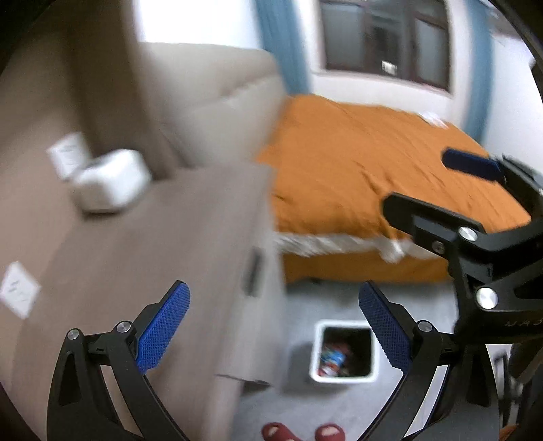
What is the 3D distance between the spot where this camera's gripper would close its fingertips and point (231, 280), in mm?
79

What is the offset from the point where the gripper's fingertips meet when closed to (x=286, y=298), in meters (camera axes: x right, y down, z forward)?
(0.079, 0.317, 0.873)

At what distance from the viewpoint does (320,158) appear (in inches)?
34.78

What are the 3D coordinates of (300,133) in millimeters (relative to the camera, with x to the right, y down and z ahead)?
(167, -545, 1111)

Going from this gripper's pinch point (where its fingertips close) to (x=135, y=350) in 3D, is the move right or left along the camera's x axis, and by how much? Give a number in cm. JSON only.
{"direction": "left", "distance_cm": 5.1}

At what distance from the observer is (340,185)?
73.1 cm

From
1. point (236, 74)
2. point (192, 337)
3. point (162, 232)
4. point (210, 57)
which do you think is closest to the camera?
point (192, 337)

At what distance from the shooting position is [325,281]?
103.8 centimetres

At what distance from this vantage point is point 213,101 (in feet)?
1.89

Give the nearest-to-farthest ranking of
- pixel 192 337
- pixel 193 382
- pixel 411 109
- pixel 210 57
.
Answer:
pixel 193 382, pixel 192 337, pixel 210 57, pixel 411 109

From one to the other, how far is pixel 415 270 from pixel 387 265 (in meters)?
0.15

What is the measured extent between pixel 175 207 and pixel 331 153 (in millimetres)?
823

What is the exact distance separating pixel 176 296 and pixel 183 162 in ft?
1.83

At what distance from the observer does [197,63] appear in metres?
0.48

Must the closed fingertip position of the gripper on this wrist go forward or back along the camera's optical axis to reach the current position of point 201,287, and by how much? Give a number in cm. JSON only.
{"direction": "forward", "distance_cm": 6.3}

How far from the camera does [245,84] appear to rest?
826mm

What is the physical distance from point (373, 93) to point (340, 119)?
1.00m

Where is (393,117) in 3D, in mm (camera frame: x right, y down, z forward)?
(1001, -901, 1320)

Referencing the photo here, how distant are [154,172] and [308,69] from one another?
2.08m

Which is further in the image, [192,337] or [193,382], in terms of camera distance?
[192,337]

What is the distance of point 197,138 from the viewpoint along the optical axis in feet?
1.74

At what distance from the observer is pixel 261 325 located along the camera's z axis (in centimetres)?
35.9

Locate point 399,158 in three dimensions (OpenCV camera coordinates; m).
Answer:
(0.642, -0.347, 0.856)

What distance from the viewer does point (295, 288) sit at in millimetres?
1034

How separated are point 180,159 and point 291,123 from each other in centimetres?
92.2

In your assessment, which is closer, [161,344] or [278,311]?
[161,344]

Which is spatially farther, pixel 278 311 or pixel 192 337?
pixel 278 311
